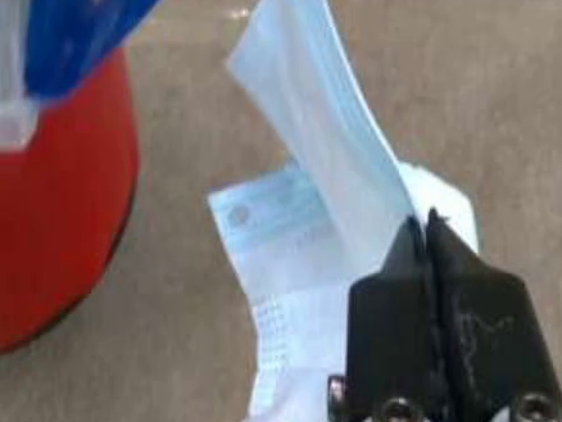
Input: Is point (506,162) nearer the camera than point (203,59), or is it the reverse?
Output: point (506,162)
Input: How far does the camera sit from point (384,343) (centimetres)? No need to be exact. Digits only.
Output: 11
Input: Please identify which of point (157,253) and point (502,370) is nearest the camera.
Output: point (502,370)
